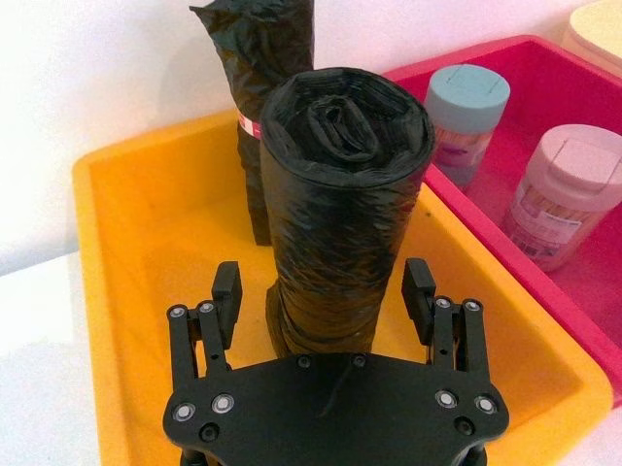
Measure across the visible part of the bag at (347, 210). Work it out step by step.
Physical span ~ 3.9 cm
Edges: (268, 214), (413, 208)
Apparent span = sqrt((413 - 268)**2 + (214 - 208)**2) = 145 px
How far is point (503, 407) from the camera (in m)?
0.101
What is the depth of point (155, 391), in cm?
18.6
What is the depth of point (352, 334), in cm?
14.4
